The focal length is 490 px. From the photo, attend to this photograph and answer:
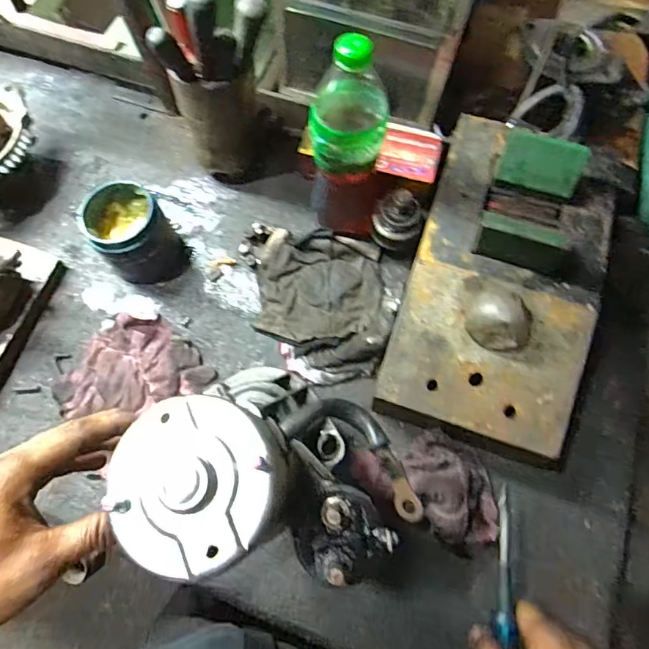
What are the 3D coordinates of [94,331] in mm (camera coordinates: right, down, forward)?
(-289, 6, 610)

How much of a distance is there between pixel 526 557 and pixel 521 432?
5.73 inches

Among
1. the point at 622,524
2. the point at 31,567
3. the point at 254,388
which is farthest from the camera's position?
the point at 622,524

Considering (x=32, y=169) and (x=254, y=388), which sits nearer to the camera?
(x=254, y=388)

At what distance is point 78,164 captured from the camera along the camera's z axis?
70.2 centimetres

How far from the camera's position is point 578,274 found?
0.495 m

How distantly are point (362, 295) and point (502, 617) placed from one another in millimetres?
346

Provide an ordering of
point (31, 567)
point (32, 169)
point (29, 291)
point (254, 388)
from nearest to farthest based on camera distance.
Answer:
point (31, 567) < point (254, 388) < point (29, 291) < point (32, 169)

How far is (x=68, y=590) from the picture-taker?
137.6 cm

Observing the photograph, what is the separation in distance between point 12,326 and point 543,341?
610 millimetres

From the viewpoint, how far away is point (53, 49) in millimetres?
734

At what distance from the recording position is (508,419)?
1.600 feet

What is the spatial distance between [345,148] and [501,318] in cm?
22.2

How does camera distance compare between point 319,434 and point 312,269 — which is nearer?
point 319,434

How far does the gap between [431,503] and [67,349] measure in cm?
46.6

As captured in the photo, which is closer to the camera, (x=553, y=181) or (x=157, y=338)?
(x=553, y=181)

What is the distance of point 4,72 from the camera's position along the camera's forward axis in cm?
79.6

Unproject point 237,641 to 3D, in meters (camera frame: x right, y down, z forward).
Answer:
(-0.091, 0.325, 0.532)

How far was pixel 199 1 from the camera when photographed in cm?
41.8

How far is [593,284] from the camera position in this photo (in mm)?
493

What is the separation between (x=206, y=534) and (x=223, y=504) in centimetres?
1.3

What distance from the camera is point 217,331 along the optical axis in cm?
61.1

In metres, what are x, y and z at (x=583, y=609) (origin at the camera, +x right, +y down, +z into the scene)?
(0.253, 0.276, 0.511)
